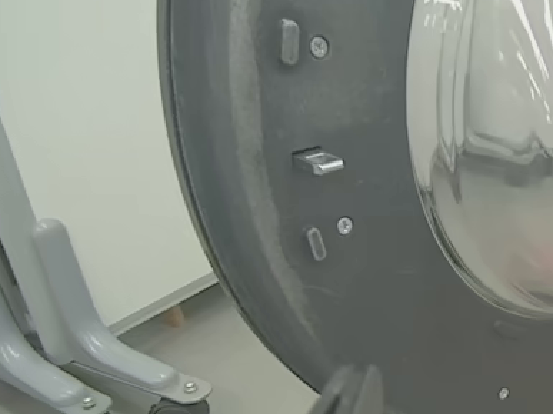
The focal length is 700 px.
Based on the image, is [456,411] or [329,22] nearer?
[329,22]

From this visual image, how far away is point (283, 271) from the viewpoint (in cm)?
29.3

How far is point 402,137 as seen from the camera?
0.300 meters

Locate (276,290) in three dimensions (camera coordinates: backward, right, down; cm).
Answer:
(-29.8, 0.0, 3.5)

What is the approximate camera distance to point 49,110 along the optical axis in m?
0.945

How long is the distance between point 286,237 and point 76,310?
74.8cm

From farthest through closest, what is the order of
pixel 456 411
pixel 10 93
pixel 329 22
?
pixel 10 93 > pixel 456 411 > pixel 329 22

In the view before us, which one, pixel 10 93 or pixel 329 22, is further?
pixel 10 93

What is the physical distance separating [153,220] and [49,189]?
14.0 cm

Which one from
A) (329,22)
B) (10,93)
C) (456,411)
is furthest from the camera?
(10,93)

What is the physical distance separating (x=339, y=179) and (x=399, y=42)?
0.199ft

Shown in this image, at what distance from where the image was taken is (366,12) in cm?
27.8

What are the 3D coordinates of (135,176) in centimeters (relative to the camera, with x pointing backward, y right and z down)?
(-102.0, -17.7, -3.7)

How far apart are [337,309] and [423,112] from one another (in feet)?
0.305

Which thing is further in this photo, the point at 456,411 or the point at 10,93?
the point at 10,93

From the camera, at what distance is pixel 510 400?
391 mm

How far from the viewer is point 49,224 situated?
95.7 cm

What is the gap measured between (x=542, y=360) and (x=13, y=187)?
71.4 centimetres

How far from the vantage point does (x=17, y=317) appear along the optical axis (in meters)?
1.006

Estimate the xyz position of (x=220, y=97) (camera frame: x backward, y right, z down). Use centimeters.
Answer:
(-27.4, -1.9, -3.9)

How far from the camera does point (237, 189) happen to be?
282mm

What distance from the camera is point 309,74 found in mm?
276

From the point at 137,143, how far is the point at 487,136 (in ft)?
2.518
